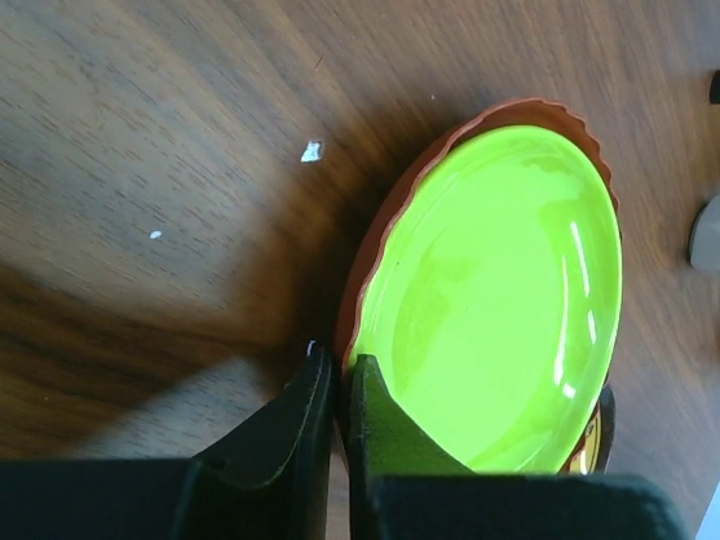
### The red-orange plate seen at (376,224) to the lime green plate seen at (506,301), how far?
approx. 81 millimetres

### Nearer to camera: the lime green plate seen at (506,301), or the red-orange plate seen at (376,224)?
the red-orange plate

### Which has the larger depth value, the point at (662,80) or the point at (327,80)?
the point at (662,80)

